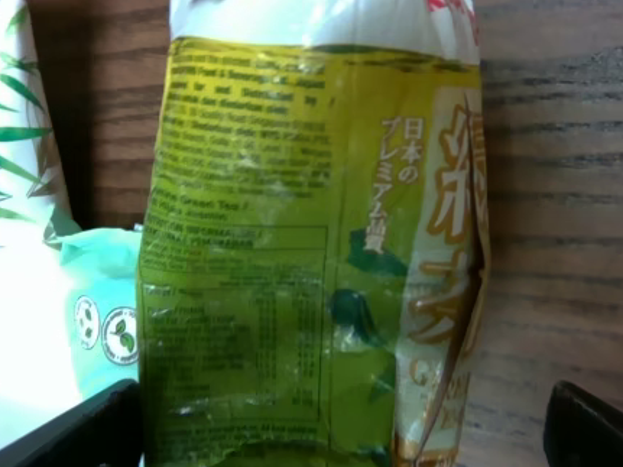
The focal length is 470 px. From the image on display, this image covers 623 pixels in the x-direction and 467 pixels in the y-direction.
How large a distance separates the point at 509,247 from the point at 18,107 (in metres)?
0.131

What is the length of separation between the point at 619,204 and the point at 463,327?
56mm

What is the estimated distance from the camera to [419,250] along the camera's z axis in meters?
0.079

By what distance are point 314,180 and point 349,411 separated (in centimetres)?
4.1

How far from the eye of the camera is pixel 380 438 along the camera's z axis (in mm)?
83

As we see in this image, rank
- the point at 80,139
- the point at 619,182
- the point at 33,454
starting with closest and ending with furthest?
the point at 33,454, the point at 619,182, the point at 80,139

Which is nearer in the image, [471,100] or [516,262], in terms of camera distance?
[471,100]

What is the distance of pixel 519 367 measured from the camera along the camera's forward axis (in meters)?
0.120

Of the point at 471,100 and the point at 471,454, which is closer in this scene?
the point at 471,100

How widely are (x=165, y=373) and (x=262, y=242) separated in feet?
0.096

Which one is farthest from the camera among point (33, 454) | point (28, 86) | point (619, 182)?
point (28, 86)

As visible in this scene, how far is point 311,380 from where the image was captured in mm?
81

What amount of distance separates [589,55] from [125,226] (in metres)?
0.139

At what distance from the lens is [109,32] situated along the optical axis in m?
0.144

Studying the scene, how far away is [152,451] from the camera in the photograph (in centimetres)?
8.7

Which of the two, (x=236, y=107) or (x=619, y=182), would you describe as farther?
(x=619, y=182)

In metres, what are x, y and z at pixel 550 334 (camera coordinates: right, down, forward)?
(0.061, 0.026, 0.116)

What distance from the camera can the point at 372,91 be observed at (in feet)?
0.246

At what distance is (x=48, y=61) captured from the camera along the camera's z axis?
0.153 m

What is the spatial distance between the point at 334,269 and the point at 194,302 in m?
0.024

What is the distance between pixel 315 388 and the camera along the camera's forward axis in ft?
0.266

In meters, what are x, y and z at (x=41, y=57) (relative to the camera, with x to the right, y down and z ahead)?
(-0.085, -0.056, 0.154)

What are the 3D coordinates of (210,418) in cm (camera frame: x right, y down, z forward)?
(-1.8, 3.3, 8.3)
